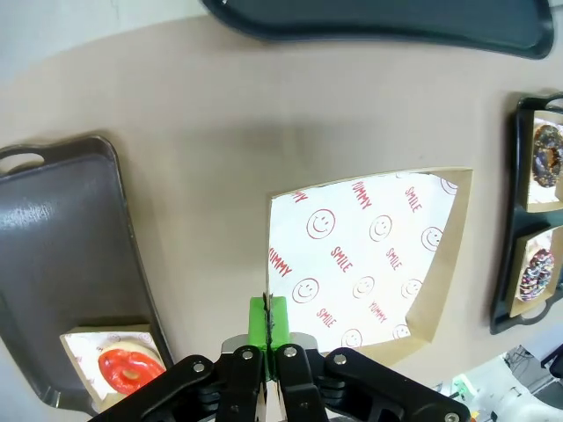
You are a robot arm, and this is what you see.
Say whether the spot at pixel 85,373 is located less than 20 inches from the camera that shot this. Yes or no? Answer: Yes.
Say whether the spot at pixel 277,136 is located less than 21 inches from the camera that shot this. Yes or no? Answer: Yes.
Say whether the spot at pixel 293,203 is located less than 13 inches from the camera that shot this. Yes or no? Answer: Yes.
Say whether the spot at pixel 306,100 is located less than 6 inches from the camera that shot this. Yes or no? Answer: No.
Say whether the spot at pixel 290,77 is located less than 19 inches from the camera that shot this. Yes or no? Answer: Yes.
Say whether the spot at pixel 495,115 is located less than 30 inches from the camera that shot this. Yes or no? Answer: Yes.
Please report the distance between the lens and the spot at pixel 131,83. [inches] Just the number. Answer: 11.2
